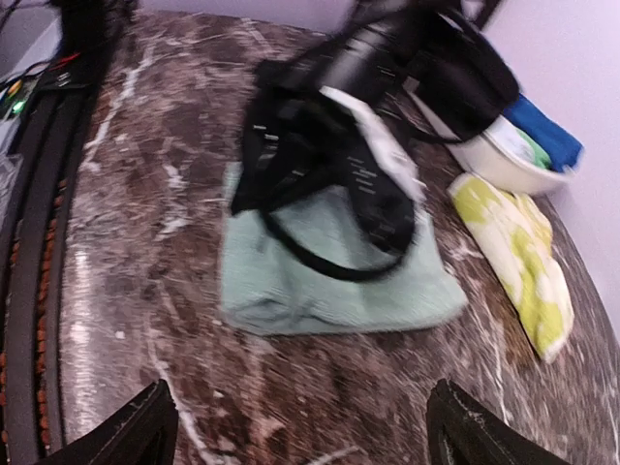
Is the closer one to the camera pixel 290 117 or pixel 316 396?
pixel 290 117

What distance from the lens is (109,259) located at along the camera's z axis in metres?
0.202

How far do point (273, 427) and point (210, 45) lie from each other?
448 mm

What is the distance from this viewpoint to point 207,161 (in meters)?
0.278

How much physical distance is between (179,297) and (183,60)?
0.304m

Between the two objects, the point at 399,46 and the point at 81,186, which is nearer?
the point at 399,46

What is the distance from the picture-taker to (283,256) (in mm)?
207

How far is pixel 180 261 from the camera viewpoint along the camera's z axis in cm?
22.0

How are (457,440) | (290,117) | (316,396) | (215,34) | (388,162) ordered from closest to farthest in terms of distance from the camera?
1. (457,440)
2. (388,162)
3. (290,117)
4. (316,396)
5. (215,34)

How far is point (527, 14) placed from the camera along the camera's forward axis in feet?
1.634

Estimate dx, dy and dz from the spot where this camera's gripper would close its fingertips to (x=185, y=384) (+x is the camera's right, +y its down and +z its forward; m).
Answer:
(-0.070, 0.039, 0.084)

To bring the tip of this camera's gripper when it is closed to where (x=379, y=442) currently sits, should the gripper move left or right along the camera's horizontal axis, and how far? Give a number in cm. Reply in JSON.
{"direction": "right", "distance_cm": 5.3}

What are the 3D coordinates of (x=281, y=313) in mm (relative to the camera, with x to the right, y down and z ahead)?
(-12, 48, 195)

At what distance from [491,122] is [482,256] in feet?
0.599

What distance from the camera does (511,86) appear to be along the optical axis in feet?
0.596

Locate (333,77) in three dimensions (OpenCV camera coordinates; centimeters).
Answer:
(2.0, -9.3, 18.2)

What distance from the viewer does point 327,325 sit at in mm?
217

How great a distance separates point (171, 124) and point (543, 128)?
497 millimetres

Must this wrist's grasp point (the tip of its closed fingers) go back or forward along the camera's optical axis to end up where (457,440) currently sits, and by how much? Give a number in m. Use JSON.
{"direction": "back", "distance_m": 0.019}

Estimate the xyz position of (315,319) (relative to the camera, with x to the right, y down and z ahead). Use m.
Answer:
(0.009, 0.056, 0.213)

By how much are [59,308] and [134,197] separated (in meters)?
0.102

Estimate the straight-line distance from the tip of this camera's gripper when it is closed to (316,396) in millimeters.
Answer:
119

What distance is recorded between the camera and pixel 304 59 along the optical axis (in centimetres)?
18.5

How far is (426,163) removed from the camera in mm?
392

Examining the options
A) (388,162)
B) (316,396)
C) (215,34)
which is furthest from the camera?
(215,34)

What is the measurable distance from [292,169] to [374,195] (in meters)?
0.073

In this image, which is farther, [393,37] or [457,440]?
[393,37]
